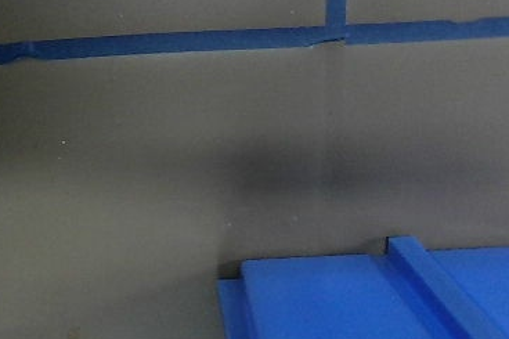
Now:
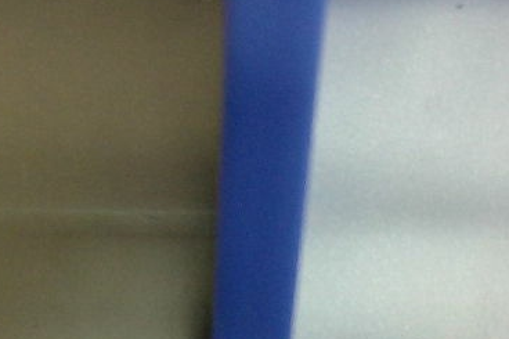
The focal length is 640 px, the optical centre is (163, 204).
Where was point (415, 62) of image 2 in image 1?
out of view
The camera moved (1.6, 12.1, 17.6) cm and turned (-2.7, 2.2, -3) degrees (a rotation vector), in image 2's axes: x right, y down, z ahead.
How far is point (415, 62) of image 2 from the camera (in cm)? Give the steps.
In image 1: out of view, so can't triangulate
Depth by eye ≈ 20.7 cm
